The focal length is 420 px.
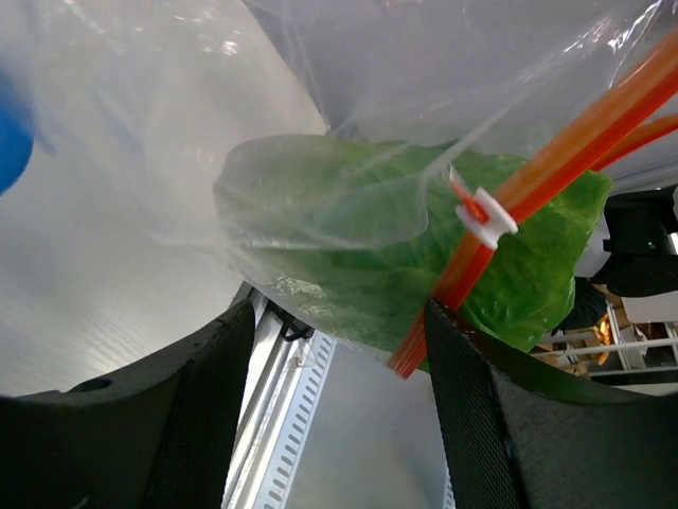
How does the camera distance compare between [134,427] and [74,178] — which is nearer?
[134,427]

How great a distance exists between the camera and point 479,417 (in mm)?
89

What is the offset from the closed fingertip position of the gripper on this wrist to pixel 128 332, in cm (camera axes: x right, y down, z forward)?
(-16.5, 4.6, 17.6)

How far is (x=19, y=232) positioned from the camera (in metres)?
0.282

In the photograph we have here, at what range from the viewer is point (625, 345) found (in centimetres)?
360.7

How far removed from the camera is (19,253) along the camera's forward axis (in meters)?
0.279

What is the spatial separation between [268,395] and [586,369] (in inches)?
165.86

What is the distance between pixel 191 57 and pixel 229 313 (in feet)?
1.354

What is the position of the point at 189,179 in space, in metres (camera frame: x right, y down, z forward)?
(-0.147, -0.070, 0.405)

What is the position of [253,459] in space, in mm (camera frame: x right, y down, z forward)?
(-81, 195, 385)

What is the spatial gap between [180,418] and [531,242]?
123 mm

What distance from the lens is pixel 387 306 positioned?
0.159m

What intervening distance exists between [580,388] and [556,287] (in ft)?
0.275

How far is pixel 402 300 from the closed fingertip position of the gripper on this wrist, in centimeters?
2.6

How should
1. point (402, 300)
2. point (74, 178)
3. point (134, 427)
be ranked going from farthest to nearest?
point (74, 178), point (402, 300), point (134, 427)

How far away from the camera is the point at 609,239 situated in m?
0.379

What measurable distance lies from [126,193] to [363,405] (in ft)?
1.244

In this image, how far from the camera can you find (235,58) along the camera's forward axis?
0.502m

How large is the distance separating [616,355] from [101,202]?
456.8 centimetres

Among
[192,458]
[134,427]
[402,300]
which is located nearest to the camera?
[134,427]

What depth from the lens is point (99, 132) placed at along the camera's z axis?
34.7cm

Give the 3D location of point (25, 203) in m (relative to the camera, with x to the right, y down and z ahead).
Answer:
(-0.220, -0.033, 0.289)

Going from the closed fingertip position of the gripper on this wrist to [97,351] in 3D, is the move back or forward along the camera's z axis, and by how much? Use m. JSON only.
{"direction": "forward", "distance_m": 0.153}

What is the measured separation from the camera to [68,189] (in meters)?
0.315

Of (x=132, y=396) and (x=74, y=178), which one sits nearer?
(x=132, y=396)

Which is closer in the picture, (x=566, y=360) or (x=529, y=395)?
(x=529, y=395)

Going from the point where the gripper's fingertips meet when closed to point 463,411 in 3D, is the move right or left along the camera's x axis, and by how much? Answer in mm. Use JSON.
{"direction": "right", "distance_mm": 32}
